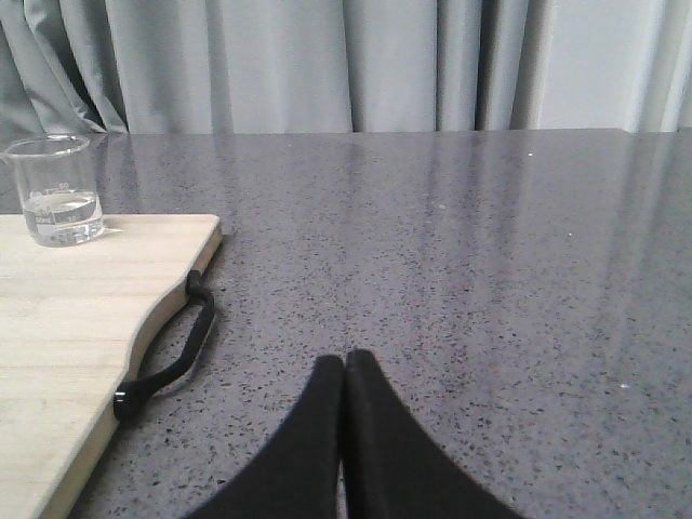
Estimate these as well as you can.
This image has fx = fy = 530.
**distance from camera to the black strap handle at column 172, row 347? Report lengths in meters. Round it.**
0.27

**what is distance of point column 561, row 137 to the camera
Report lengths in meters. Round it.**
0.66

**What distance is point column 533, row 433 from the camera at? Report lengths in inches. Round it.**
8

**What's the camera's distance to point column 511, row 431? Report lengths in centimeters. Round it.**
22

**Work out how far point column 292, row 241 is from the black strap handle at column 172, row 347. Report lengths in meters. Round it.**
0.14

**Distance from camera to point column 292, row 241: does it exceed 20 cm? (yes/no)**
yes

